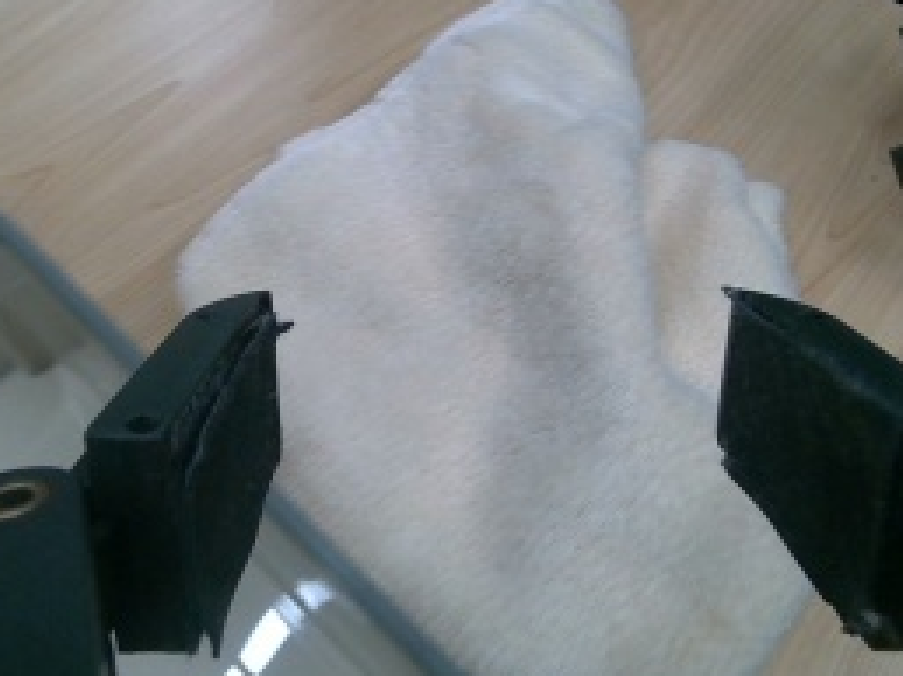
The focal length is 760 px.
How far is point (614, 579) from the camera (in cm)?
24.3
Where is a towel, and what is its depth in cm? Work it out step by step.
Position in the image: (505, 408)
Edge pixels: (336, 122), (787, 631)
Span in the image = sqrt((787 - 336)**2 + (631 - 122)**2) = 680 px
Real span ~ 25.5 cm
Depth = focal length * real span / span in the image = 760 * 25.5 / 680 = 28.5 cm
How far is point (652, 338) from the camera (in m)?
0.287
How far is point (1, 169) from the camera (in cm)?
32.9
